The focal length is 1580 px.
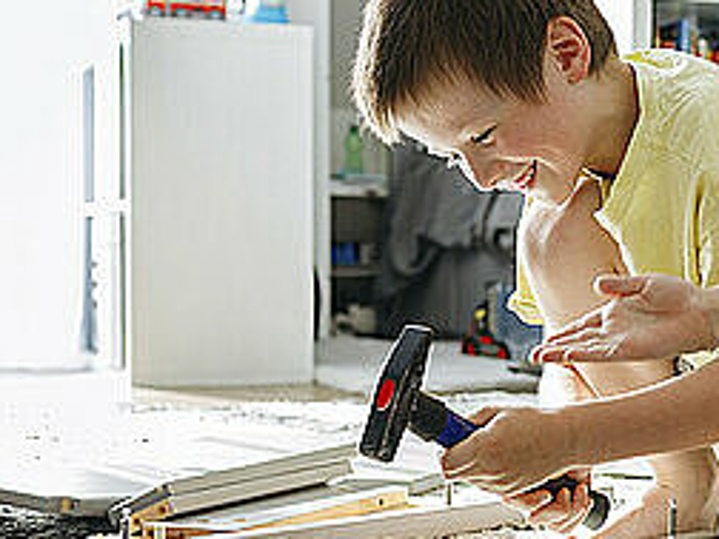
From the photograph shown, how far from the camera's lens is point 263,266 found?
304 cm

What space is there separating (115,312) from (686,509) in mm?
2182

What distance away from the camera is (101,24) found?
359 cm

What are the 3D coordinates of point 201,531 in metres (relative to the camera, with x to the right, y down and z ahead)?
(-0.12, 0.20, 1.19)

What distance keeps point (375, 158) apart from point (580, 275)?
3.05m

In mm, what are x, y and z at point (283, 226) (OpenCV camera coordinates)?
(-144, -82, 3059)

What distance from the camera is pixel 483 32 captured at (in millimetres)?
1126

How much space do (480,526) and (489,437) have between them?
34cm

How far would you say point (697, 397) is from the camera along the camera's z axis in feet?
3.54

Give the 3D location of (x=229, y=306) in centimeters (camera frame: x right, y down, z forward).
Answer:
(-24, 7, 302)

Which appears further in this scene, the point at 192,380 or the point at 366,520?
the point at 192,380

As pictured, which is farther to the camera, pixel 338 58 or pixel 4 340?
pixel 338 58

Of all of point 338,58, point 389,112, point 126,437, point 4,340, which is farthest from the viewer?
point 338,58

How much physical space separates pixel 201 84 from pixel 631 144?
6.33 feet

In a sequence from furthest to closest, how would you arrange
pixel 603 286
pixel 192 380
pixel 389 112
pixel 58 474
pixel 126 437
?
1. pixel 192 380
2. pixel 126 437
3. pixel 58 474
4. pixel 389 112
5. pixel 603 286

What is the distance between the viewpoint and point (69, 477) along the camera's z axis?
138 cm

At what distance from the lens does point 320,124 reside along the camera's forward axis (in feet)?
13.2

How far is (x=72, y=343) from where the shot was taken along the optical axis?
359 cm

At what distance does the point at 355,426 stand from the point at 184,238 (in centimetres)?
96

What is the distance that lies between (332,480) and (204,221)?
64.8 inches

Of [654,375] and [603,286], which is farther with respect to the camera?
[654,375]

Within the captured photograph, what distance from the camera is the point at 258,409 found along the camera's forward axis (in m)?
2.44

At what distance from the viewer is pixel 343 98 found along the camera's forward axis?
170 inches
